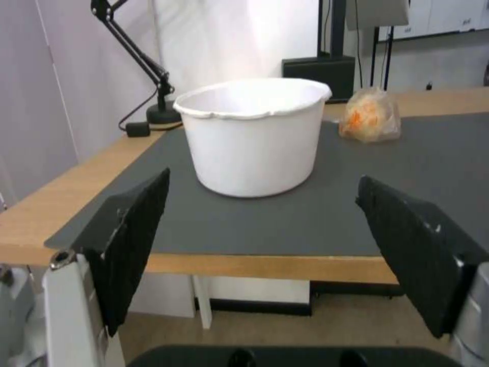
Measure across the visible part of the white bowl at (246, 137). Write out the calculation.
Physical size ≈ 18.3 cm
Edges: (188, 141), (318, 134)
Size in the image = √((318 − 188)² + (141 − 134)²) = 130 px
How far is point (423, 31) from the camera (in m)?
2.409
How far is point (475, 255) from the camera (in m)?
0.073
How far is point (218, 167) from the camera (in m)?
0.326
